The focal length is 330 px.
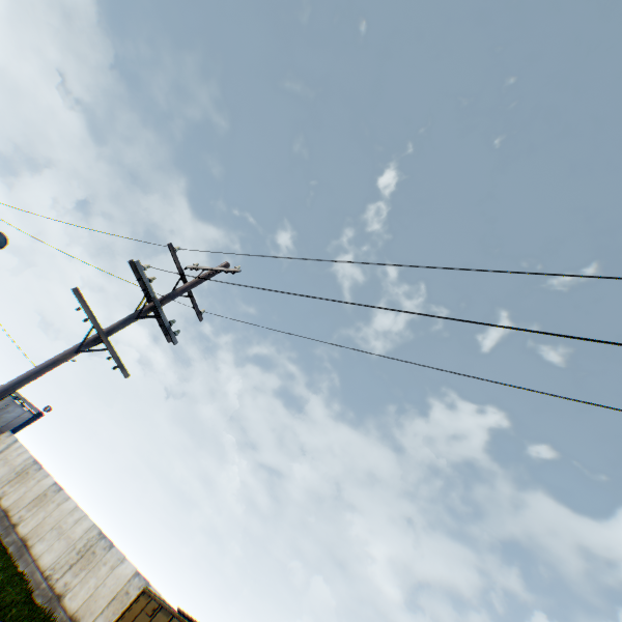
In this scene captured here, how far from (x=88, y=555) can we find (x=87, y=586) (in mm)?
1733

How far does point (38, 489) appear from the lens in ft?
75.4

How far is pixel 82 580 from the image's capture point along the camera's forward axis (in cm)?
1727

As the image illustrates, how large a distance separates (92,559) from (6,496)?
10.7 metres

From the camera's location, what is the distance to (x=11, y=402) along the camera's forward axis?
33.7 meters

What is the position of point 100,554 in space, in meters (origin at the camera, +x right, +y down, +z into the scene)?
(-11.74, 13.34, 18.27)

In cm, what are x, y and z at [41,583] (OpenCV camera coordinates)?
(-1432, 1433, 1749)

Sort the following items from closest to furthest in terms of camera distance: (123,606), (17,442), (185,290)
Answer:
(185,290) → (123,606) → (17,442)

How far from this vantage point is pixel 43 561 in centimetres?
1853

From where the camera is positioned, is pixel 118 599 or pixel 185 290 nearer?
pixel 185 290

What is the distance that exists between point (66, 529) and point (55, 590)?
3.51 meters

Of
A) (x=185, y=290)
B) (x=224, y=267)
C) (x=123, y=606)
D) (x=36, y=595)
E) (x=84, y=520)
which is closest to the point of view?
(x=185, y=290)

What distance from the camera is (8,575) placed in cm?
1467

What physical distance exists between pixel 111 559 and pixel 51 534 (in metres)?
5.22

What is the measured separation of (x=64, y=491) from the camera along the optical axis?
22396mm

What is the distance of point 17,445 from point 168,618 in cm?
2738

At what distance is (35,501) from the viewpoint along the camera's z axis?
22191 millimetres

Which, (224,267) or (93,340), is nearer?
(93,340)

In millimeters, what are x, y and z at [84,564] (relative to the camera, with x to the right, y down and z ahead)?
(-12377, 13673, 17948)

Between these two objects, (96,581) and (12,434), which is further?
(12,434)

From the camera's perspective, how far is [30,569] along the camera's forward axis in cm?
1823

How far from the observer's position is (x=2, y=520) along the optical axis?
21.3 m

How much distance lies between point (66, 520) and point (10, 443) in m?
12.9
